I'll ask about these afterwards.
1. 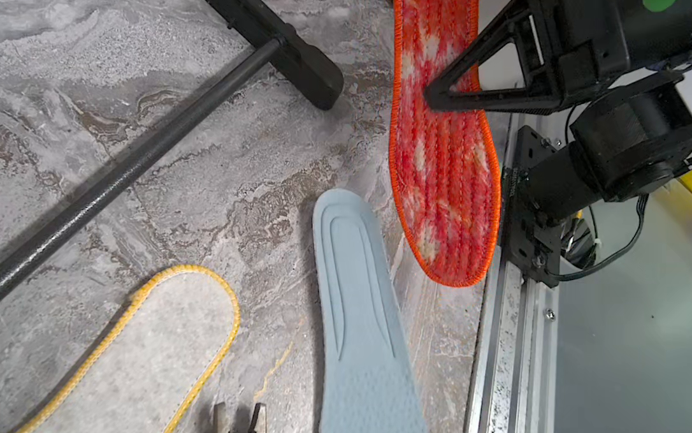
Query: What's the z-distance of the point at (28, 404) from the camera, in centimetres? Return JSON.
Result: {"estimate_cm": 19.3}
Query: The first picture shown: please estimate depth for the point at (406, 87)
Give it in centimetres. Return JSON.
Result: {"estimate_cm": 30.1}
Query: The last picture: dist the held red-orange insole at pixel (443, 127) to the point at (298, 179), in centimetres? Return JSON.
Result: {"estimate_cm": 11.7}
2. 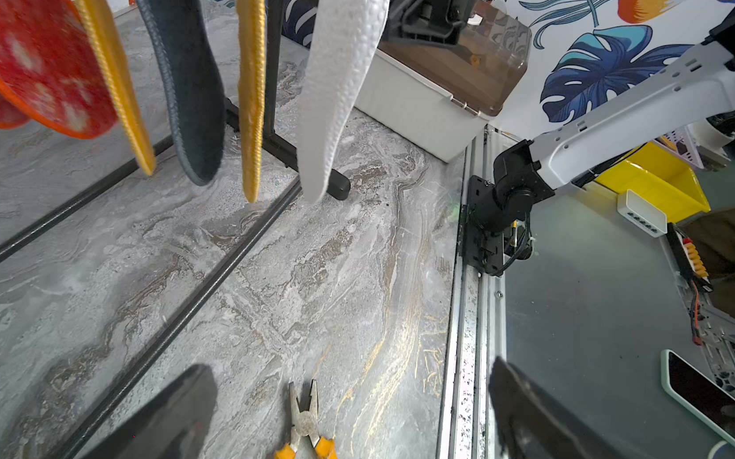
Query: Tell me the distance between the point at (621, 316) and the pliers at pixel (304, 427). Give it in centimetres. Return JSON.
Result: {"estimate_cm": 58.5}
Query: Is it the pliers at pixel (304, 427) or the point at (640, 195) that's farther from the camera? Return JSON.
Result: {"estimate": "point at (640, 195)"}
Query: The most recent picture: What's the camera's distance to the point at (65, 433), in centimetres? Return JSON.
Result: {"estimate_cm": 25.7}
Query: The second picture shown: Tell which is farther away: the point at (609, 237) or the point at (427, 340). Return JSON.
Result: {"estimate": "point at (609, 237)"}
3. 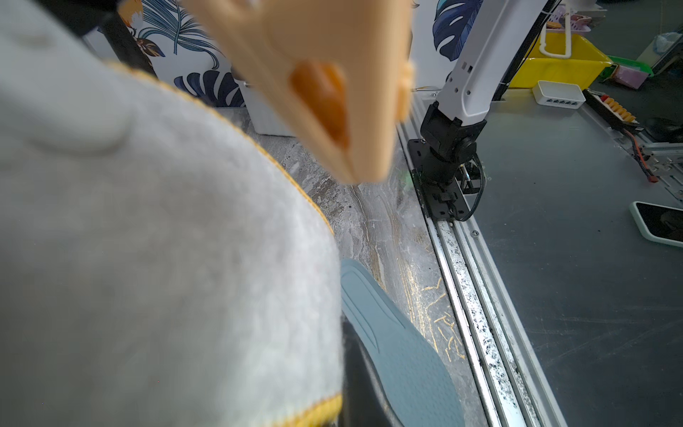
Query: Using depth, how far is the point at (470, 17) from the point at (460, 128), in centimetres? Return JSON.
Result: {"estimate_cm": 37.0}
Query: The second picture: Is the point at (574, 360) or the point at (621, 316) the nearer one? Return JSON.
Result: {"estimate": "point at (574, 360)"}
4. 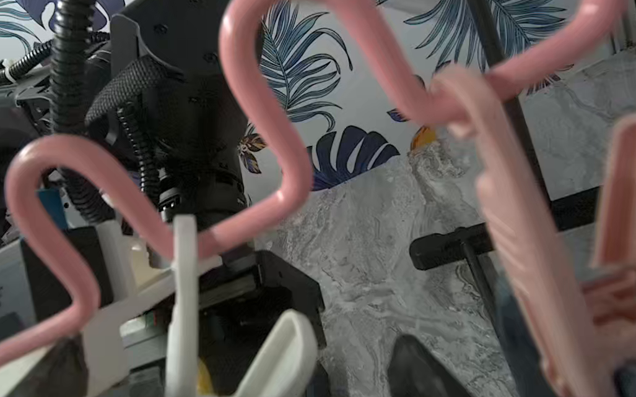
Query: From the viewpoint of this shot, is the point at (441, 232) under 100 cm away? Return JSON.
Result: {"estimate": true}
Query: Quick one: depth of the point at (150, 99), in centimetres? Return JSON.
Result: {"estimate_cm": 19.8}
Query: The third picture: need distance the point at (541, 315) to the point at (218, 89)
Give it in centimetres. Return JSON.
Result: {"estimate_cm": 81.9}
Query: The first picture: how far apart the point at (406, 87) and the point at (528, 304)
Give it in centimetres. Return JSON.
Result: {"estimate_cm": 24.8}
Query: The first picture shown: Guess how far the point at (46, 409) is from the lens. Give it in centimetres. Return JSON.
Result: {"estimate_cm": 19.4}
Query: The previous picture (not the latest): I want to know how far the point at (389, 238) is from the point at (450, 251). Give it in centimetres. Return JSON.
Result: {"estimate_cm": 10.4}
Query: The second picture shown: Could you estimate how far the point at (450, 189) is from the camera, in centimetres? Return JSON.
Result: {"estimate_cm": 57.9}
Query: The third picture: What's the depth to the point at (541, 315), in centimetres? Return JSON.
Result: {"estimate_cm": 34.8}
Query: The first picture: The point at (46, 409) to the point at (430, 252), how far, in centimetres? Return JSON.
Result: {"estimate_cm": 24.6}
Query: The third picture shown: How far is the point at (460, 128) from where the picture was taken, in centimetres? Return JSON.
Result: {"estimate_cm": 36.3}
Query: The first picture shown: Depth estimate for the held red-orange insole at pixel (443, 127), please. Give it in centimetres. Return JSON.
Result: {"estimate_cm": 29.8}
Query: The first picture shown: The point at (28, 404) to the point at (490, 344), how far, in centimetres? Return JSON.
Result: {"estimate_cm": 34.0}
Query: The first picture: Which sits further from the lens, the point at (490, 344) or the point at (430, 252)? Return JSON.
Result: {"estimate": "point at (490, 344)"}
